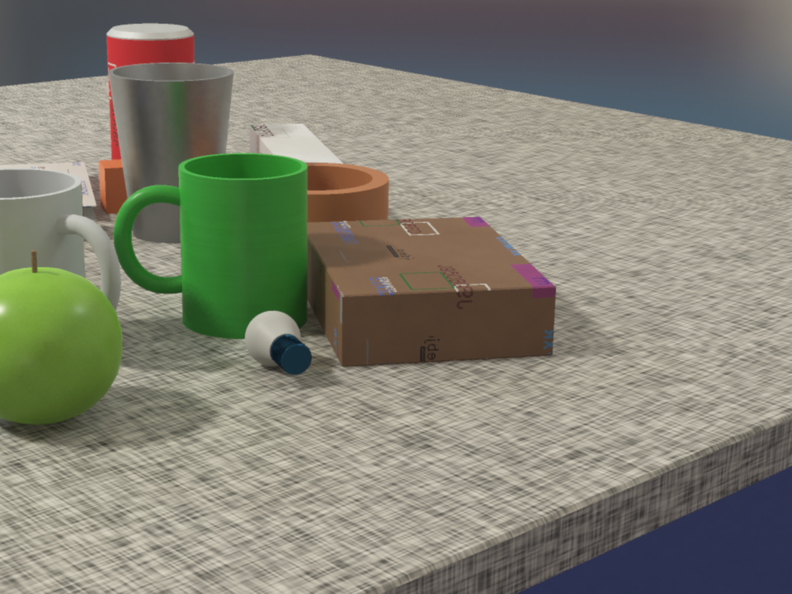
Question: How far into the scene is the box at (426, 292), counting from the camera?
Answer: About 0.771 m

Question: From where this photo was taken, how far away is the mug at (229, 240)?
Answer: About 0.798 m

Question: How far is the point at (296, 250) from where the picture was taken?
Answer: About 0.818 m

Question: depth of the bulb at (277, 342)
Answer: About 0.749 m

Question: Which sits further from the lens, the point at (229, 302) or the cup at (167, 130)?
Answer: The cup at (167, 130)

Question: Distance of the point at (641, 344) from the lens?
Answer: About 0.818 m

Question: What distance separates the point at (243, 215) from the camera?
Answer: About 0.794 m

Question: What is the distance between the camera and the point at (286, 370)?
Answer: About 0.740 m

